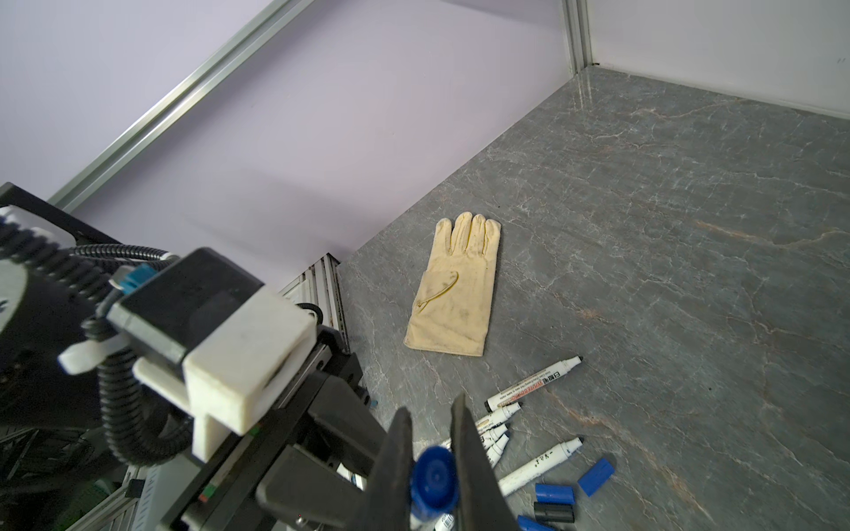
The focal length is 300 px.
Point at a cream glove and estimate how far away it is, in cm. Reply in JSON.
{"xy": [450, 317], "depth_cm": 45.6}
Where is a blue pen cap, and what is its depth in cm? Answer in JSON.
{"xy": [435, 491], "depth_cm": 6.9}
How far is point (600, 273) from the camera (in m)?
0.39
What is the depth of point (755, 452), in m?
0.24
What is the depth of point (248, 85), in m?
0.50
